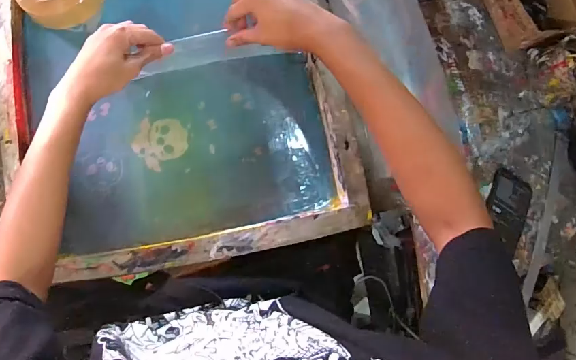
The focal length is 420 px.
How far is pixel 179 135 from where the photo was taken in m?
0.52

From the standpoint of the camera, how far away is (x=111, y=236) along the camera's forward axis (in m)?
0.50

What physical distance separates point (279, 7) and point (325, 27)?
2.16 inches

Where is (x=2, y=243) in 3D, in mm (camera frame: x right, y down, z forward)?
(-274, 67, 337)

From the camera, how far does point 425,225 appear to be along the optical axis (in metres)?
0.41

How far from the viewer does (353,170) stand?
20.29 inches

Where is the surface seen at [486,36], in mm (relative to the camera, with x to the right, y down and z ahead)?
(337, -220, 600)

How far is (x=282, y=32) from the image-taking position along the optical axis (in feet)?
1.43

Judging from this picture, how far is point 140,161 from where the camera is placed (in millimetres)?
508

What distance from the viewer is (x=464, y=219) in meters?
0.38

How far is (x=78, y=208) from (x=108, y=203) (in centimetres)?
4.3

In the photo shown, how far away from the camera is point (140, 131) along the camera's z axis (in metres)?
0.51

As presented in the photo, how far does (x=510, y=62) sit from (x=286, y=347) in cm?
56.4

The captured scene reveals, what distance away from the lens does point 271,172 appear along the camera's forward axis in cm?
53.5

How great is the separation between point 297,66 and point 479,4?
356 millimetres

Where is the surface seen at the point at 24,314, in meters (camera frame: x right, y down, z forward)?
(-0.218, 0.120, 0.293)
